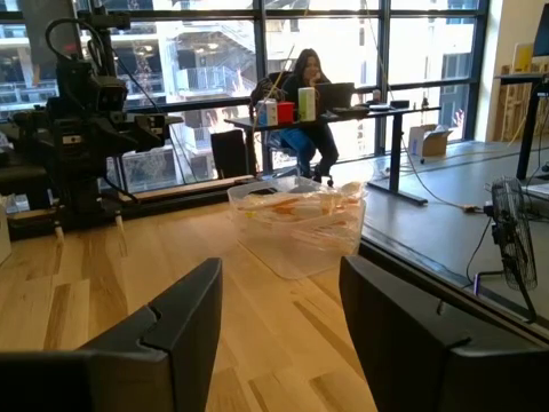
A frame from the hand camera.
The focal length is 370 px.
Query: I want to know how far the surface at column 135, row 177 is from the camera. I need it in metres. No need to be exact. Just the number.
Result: 3.67
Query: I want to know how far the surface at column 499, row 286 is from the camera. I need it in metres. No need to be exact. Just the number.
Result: 1.95
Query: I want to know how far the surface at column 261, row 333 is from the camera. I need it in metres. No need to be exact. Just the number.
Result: 0.38
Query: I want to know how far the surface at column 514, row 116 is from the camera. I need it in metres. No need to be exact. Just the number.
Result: 4.85
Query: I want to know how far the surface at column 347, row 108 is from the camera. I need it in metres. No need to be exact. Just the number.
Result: 2.85
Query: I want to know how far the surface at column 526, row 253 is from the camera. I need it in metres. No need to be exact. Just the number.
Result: 1.70
